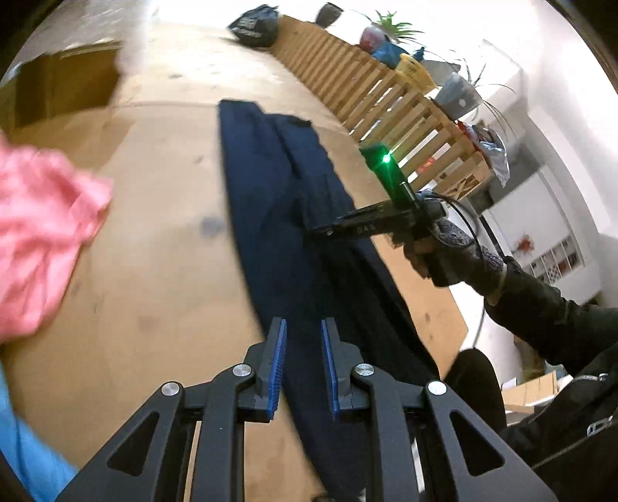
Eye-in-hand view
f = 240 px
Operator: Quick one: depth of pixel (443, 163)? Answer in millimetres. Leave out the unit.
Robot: 502
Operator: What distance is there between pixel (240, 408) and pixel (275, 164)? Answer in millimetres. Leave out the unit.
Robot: 383
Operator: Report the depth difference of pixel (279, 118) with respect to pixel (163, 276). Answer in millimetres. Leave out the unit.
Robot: 263
